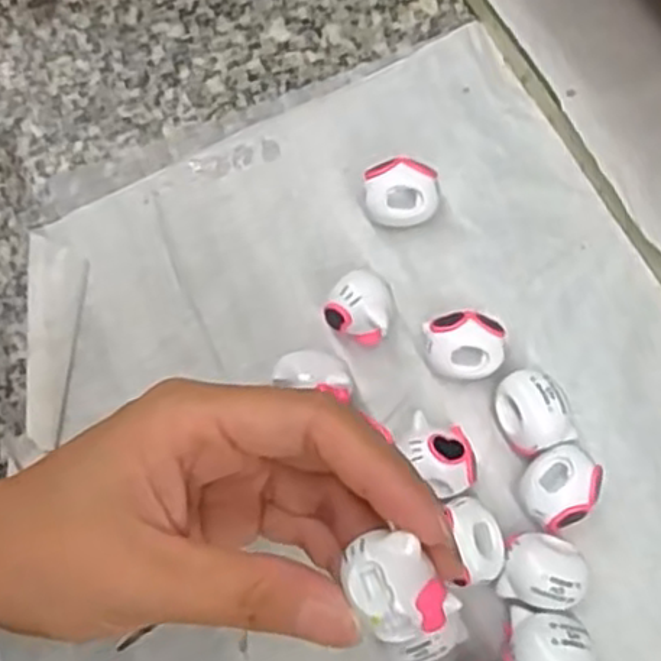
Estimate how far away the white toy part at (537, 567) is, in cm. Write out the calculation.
Edge pixels: (497, 581), (589, 580)
True size ≈ 2.8 cm
Size in pixels = sqrt((589 - 497)^2 + (581 - 580)^2) = 92 px
Focal length ≈ 900 px
Depth = focal length * true size / size in pixels = 900 * 2.8 / 92 = 27.4 cm
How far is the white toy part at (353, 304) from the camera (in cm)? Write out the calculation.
Edge pixels: (361, 269), (361, 345)
True size ≈ 2.4 cm
Size in pixels = 345 - 269 = 76 px
Depth = focal length * true size / size in pixels = 900 * 2.4 / 76 = 28.4 cm
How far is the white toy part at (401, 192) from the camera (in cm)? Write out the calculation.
Edge pixels: (362, 193), (441, 193)
True size ≈ 2.6 cm
Size in pixels = 441 - 362 = 79 px
Depth = focal length * true size / size in pixels = 900 * 2.6 / 79 = 29.6 cm
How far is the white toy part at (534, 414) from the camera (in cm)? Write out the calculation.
Edge pixels: (514, 370), (546, 450)
True size ≈ 2.7 cm
Size in pixels = sqrt((546 - 514)^2 + (450 - 370)^2) = 86 px
Depth = focal length * true size / size in pixels = 900 * 2.7 / 86 = 28.3 cm
